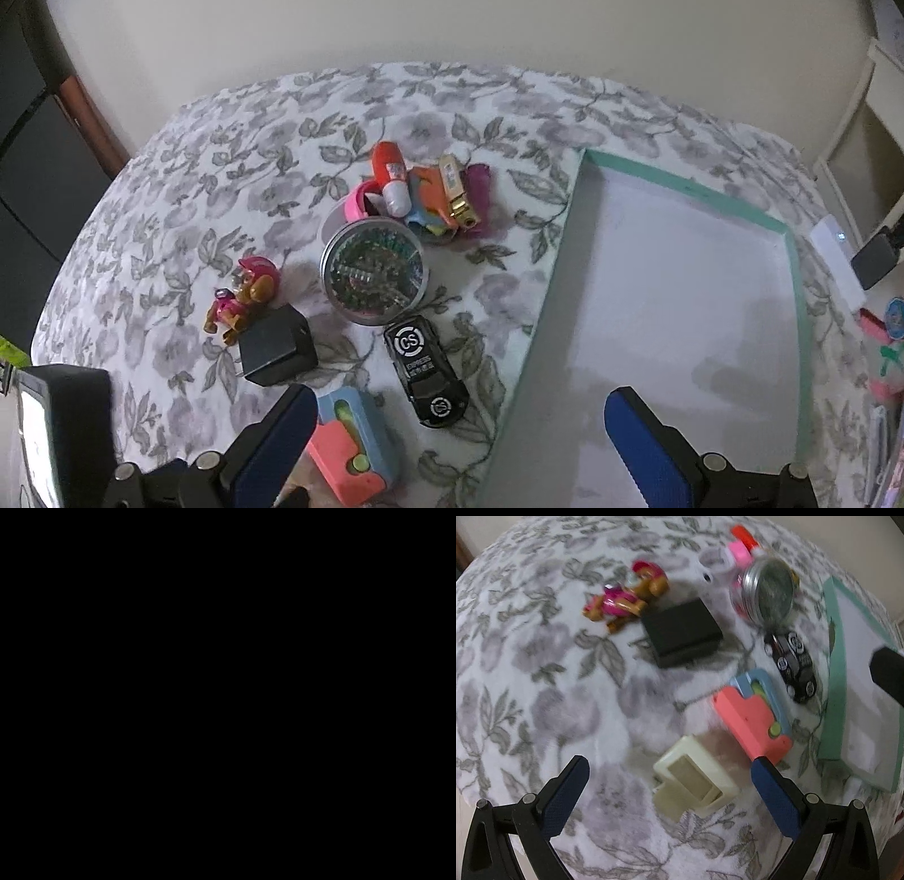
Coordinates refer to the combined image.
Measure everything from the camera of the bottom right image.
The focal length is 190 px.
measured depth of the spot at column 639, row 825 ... 12 centimeters
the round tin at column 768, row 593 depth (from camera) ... 13 centimeters
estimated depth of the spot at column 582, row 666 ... 14 centimeters
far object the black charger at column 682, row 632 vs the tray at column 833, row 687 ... The tray
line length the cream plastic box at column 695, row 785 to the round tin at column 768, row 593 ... 15 centimeters
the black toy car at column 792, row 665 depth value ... 14 centimeters
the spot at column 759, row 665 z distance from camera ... 16 centimeters
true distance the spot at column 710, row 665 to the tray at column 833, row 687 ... 14 centimeters
